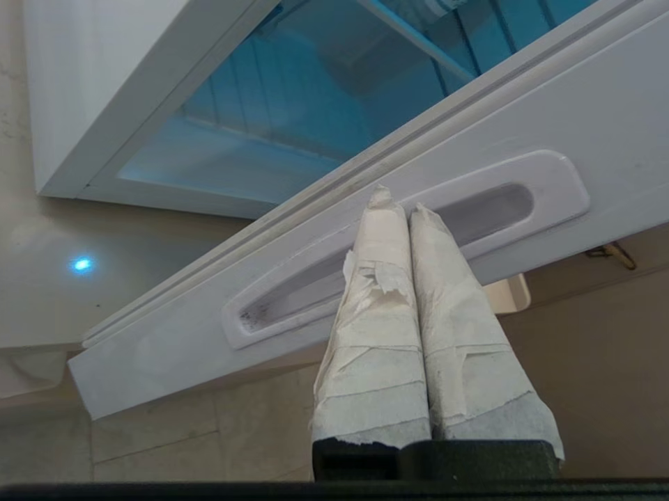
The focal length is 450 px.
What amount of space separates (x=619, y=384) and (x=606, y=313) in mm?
273

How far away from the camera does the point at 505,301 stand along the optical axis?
2.599 ft

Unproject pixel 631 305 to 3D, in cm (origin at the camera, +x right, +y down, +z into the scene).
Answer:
(113.4, 21.2, 163.1)

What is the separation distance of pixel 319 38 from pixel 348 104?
80 mm

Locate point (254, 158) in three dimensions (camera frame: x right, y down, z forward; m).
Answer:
(-0.068, -0.080, 0.399)

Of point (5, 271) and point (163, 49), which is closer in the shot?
point (163, 49)

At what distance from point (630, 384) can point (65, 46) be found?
76.90 inches

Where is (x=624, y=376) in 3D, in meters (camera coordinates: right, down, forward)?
(1.107, 0.484, 1.634)

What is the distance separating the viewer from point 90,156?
277mm

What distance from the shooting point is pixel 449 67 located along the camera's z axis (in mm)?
389

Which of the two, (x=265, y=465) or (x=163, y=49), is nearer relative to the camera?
(x=163, y=49)

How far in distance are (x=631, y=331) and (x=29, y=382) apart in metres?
1.834

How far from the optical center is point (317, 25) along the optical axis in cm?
50.7

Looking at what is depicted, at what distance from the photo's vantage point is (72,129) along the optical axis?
0.266m

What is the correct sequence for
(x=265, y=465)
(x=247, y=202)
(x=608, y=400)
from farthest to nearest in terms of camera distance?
(x=608, y=400) → (x=265, y=465) → (x=247, y=202)

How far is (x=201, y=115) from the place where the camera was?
0.370m

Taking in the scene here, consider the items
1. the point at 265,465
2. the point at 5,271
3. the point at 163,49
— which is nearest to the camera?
the point at 163,49

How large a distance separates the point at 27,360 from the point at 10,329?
0.469 meters

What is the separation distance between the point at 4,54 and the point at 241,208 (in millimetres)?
190

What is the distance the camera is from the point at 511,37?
1.358ft

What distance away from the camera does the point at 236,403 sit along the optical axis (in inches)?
53.18

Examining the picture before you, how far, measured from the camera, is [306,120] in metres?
0.470

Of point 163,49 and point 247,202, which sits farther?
point 247,202
